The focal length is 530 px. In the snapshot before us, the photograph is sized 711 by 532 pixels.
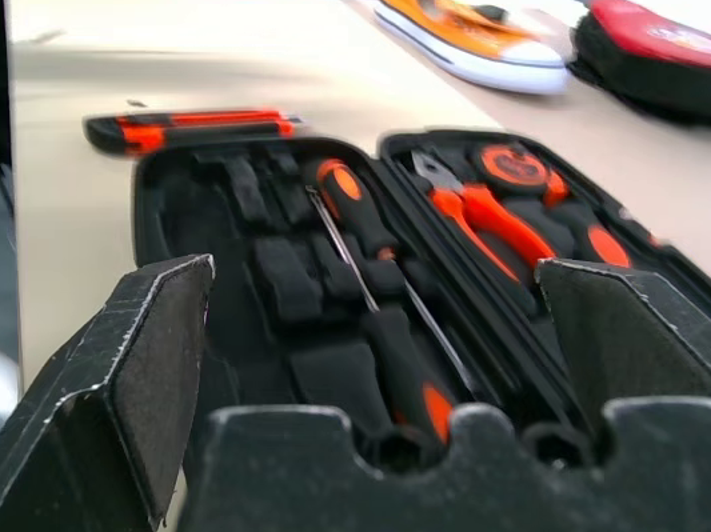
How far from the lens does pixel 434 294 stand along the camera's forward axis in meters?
0.256

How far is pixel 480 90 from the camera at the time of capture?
54.1cm

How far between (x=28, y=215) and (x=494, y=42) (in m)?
0.478

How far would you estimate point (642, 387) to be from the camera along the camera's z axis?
71 mm

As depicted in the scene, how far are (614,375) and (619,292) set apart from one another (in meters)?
0.012

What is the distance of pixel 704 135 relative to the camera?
57.0 cm

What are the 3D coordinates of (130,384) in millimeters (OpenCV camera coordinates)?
(-26, 14, 61)

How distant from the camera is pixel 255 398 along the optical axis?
198mm

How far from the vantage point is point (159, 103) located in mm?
393

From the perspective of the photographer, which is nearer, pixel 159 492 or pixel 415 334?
pixel 159 492

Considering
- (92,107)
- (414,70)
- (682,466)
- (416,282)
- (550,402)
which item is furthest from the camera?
(414,70)

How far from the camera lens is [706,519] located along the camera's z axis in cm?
4.3

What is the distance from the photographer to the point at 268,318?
0.234 meters

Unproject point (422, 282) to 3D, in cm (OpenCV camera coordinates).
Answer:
(3.3, 0.7, 26.0)

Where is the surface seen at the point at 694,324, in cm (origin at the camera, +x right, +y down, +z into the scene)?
(4.2, 0.7, 6.6)

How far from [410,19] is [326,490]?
650mm

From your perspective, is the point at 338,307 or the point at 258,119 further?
the point at 258,119

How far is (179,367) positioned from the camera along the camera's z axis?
0.078m

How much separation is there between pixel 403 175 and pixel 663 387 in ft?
0.875

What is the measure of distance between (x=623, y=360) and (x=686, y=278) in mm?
268

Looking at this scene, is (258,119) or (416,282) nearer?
(416,282)

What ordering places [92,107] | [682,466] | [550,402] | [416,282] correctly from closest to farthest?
[682,466] < [550,402] < [416,282] < [92,107]

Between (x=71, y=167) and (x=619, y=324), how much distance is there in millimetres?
324
